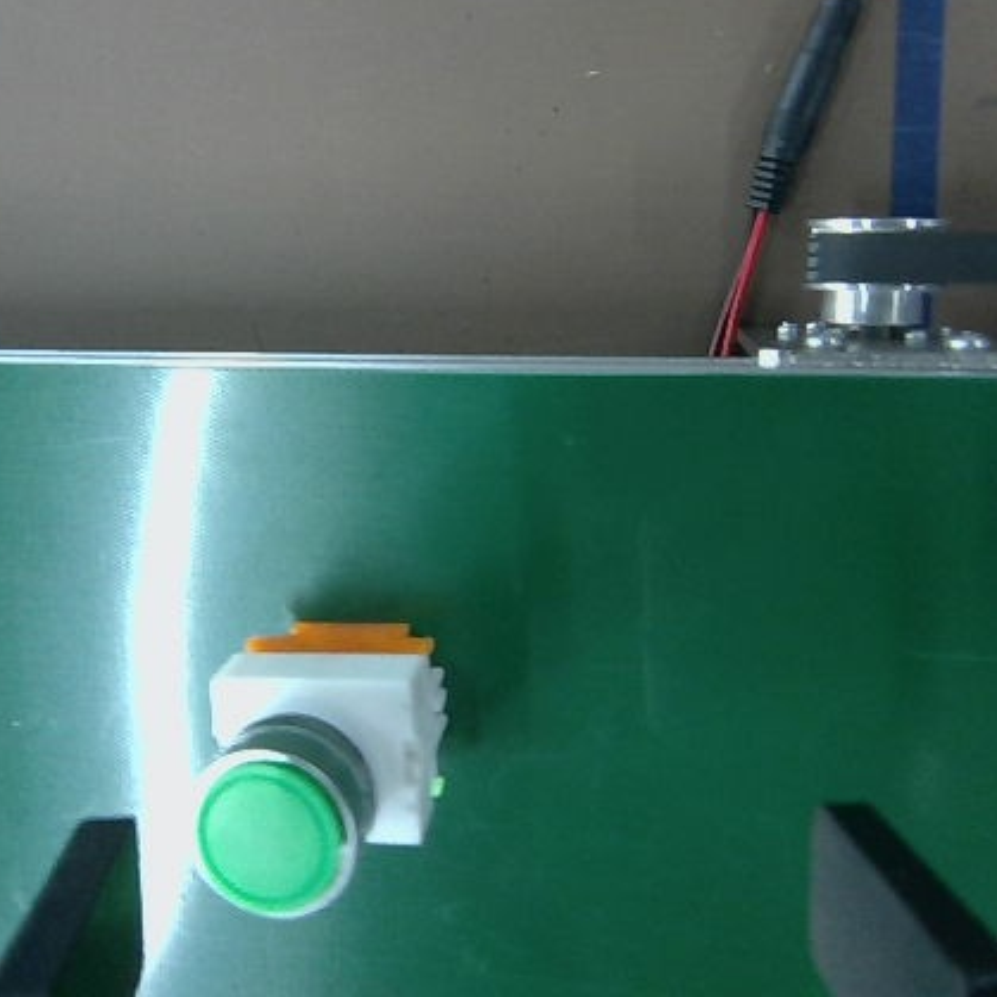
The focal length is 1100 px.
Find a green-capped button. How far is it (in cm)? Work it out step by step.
Position in the image: (272, 836)
Opposite edges: (198, 837), (348, 837)
Apparent size = 348 - 198 = 150 px
True size: about 2.6 cm
Distance from the camera = focal length * true size / apparent size = 1100 * 2.6 / 150 = 19.1 cm
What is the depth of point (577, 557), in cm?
21.4
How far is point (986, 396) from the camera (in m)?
0.194
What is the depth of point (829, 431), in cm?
20.0
